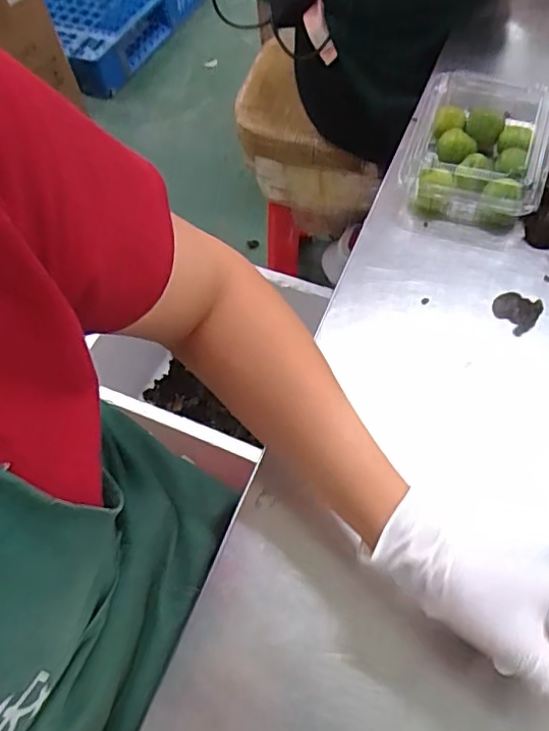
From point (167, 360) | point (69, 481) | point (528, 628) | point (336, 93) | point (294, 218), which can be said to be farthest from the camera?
point (167, 360)

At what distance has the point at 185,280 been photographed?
1.217 ft

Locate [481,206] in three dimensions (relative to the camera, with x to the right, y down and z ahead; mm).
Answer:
(194, -150, 541)

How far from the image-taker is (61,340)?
10.00 inches

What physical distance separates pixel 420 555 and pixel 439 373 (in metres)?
0.210

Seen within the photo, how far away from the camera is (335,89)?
2.928 feet

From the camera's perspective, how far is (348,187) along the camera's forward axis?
1063mm

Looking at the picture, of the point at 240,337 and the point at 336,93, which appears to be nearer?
the point at 240,337

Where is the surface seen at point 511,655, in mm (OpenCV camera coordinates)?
(124, 152, 303)

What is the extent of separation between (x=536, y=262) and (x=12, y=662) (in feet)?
1.644

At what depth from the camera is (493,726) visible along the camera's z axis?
351 mm

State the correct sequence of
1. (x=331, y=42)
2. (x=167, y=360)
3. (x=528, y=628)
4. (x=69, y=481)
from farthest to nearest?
(x=167, y=360) > (x=331, y=42) > (x=528, y=628) > (x=69, y=481)

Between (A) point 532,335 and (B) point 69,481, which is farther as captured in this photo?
(A) point 532,335

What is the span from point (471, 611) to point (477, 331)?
0.856ft

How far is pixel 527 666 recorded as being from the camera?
0.986 feet

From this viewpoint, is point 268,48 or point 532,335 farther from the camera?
point 268,48

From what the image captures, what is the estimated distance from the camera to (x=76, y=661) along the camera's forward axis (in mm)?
368

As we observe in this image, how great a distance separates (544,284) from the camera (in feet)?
1.690

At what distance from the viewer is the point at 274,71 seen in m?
1.122

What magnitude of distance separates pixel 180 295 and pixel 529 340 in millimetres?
299

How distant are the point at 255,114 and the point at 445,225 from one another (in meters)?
0.630

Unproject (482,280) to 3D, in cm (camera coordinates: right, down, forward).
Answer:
(18.7, -7.6, 51.9)

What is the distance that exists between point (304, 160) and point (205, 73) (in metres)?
1.920
